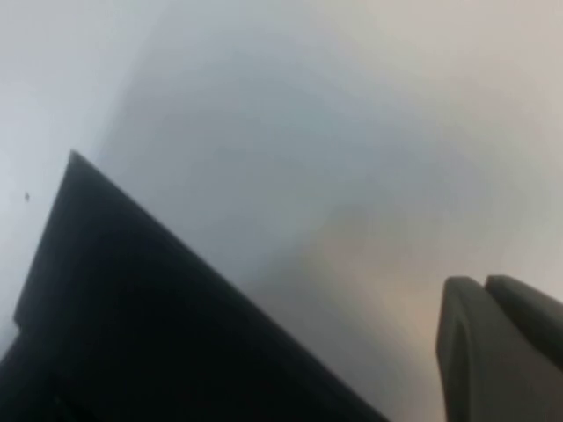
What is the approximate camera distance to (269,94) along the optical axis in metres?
0.220

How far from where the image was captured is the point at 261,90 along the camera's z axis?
0.726 ft

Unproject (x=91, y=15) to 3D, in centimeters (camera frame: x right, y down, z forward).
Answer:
(-8.6, -9.5, 24.7)

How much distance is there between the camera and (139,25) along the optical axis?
238 mm

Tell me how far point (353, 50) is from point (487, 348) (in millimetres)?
151

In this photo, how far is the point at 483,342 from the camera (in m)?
0.090

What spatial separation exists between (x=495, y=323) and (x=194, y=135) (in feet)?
0.538

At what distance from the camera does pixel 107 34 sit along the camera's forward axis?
243 millimetres

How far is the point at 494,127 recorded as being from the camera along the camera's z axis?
0.191 meters

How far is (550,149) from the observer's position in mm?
183

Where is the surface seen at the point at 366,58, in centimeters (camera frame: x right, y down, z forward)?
(3.3, -6.3, 20.7)

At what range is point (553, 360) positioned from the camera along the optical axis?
0.084 meters

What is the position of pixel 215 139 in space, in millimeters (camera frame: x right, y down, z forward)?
(-28, -36, 228)

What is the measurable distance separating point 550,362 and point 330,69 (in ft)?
0.506

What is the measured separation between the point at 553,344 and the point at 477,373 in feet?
0.054

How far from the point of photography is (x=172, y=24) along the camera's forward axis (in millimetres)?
233
